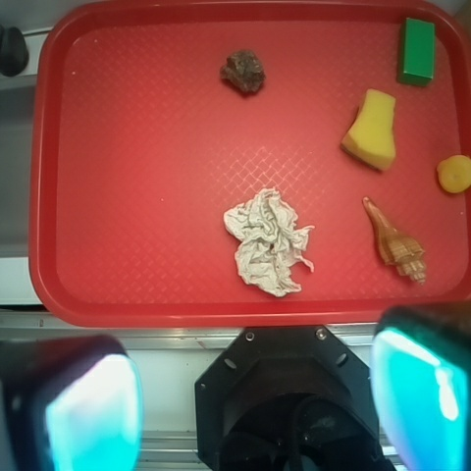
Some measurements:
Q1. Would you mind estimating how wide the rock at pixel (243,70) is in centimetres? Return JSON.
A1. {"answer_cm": 4.1}

